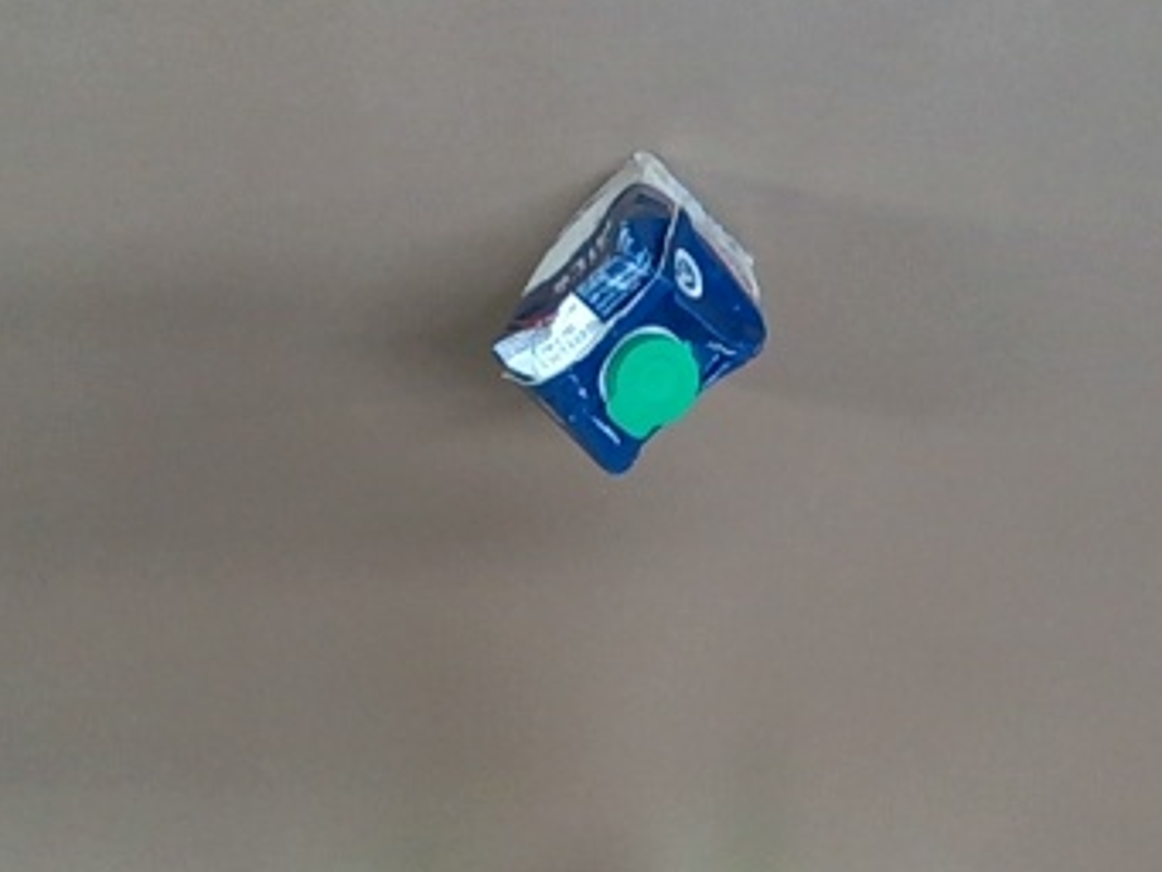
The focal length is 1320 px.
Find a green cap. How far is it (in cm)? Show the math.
Position in the image: (649, 379)
Edge pixels: (612, 418), (684, 345)
Size in the image = sqrt((684 - 612)^2 + (418 - 345)^2) = 103 px
True size ≈ 3.4 cm
Depth = focal length * true size / size in the image = 1320 * 3.4 / 103 = 43.6 cm
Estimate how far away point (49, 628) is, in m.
0.704
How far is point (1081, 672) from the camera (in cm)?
70.7
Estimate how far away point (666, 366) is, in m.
0.446
